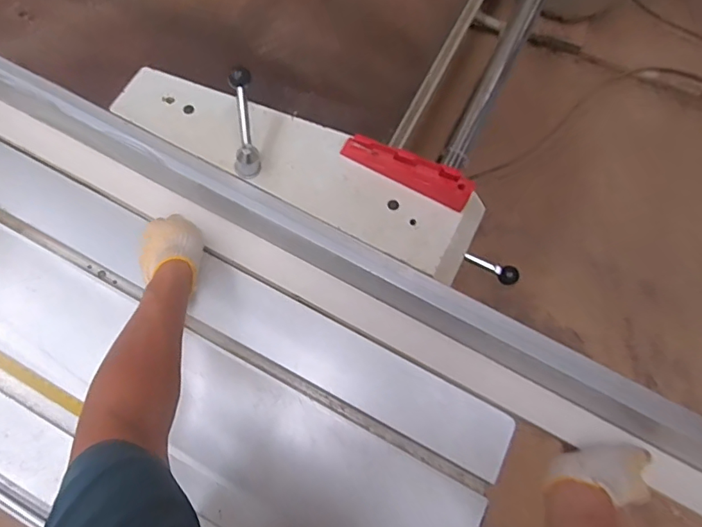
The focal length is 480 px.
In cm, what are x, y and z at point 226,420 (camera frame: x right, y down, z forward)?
(-16.5, 20.4, 59.8)

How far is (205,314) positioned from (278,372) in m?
0.128

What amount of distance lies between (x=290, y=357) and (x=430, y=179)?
0.307 m

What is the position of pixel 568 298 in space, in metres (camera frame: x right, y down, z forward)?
(0.653, 0.113, 1.622)

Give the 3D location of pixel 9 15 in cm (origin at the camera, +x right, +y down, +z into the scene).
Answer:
(-57.1, -41.4, 72.8)

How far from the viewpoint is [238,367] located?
0.622 metres

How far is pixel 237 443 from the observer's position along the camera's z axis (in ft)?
1.953

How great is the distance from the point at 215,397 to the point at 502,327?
37.0 cm

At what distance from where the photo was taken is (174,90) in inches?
26.79

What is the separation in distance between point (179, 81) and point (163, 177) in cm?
15.8

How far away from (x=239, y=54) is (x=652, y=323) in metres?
1.533

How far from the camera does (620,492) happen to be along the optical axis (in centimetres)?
59.8

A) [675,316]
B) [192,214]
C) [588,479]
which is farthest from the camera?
[675,316]

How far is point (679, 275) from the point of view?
176.7 centimetres

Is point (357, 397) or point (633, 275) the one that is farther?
point (633, 275)

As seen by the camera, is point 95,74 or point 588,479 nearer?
point 588,479

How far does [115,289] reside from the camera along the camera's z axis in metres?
0.634

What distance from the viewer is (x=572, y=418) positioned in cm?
66.8

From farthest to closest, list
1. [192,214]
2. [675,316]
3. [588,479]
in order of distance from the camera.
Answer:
[675,316] > [192,214] > [588,479]

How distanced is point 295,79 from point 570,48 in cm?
148.2

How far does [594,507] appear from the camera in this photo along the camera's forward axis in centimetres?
56.6

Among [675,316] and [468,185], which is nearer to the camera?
[468,185]

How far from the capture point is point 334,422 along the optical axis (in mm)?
627
